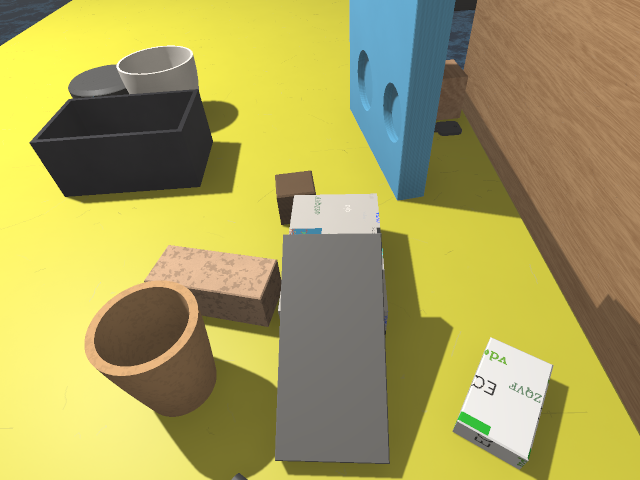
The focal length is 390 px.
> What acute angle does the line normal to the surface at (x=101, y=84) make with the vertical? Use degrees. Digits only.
1
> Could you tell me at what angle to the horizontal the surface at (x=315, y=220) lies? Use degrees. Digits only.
0
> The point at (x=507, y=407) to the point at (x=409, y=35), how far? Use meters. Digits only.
0.223
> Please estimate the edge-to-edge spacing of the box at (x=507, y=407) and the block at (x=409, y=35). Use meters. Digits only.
0.146
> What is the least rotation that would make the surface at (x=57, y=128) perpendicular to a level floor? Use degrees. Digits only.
0
